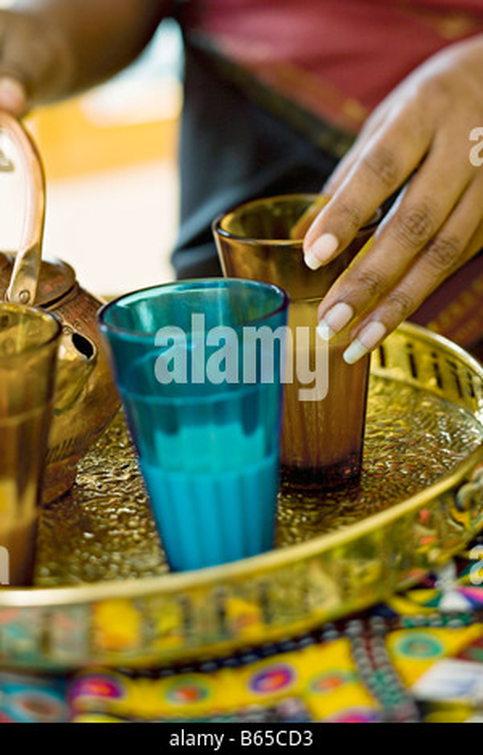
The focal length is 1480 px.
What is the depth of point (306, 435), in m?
0.641
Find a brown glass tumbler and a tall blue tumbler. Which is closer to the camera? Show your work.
Brown glass tumbler: at (335, 382), depth ≈ 63.1 cm
Tall blue tumbler: at (203, 411), depth ≈ 54.7 cm
Depths: 54.7 < 63.1
Closer: tall blue tumbler
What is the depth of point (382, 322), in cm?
64.6
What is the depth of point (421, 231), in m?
0.678
